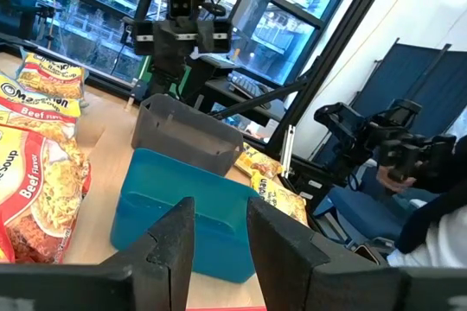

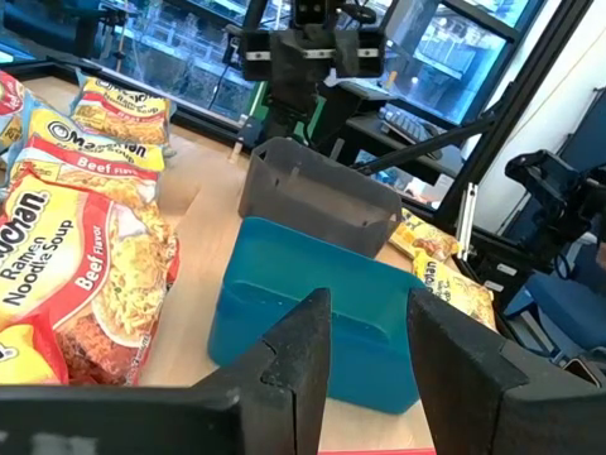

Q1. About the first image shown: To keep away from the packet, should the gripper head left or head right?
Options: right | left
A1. right

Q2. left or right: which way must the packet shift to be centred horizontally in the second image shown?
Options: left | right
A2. right

